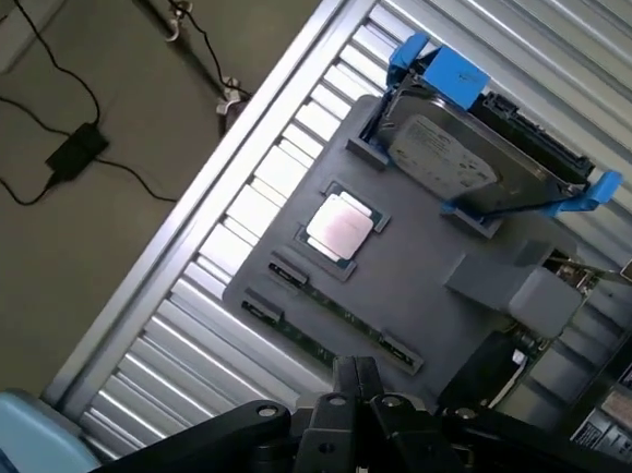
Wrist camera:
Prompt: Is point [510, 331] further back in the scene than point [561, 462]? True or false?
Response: true

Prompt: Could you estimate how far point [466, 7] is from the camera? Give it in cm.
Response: ~35.3 centimeters

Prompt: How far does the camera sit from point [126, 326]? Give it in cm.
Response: ~36.2 centimeters

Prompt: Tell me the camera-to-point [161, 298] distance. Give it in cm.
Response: ~36.1 centimeters

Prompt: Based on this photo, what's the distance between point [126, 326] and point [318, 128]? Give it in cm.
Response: ~23.3 centimeters

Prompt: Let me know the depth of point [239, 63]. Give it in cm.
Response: ~117.9 centimeters

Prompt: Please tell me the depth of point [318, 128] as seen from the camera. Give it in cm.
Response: ~35.7 centimeters

